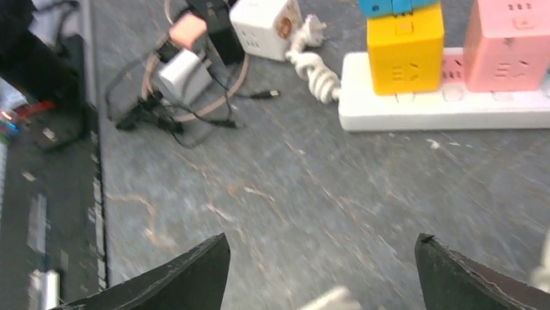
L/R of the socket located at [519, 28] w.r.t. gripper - right
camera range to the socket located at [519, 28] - 265 millimeters
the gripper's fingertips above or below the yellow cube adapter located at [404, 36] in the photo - below
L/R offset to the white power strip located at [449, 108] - right: 111 millimeters
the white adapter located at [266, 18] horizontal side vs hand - left
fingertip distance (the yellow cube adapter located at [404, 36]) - 204 millimeters
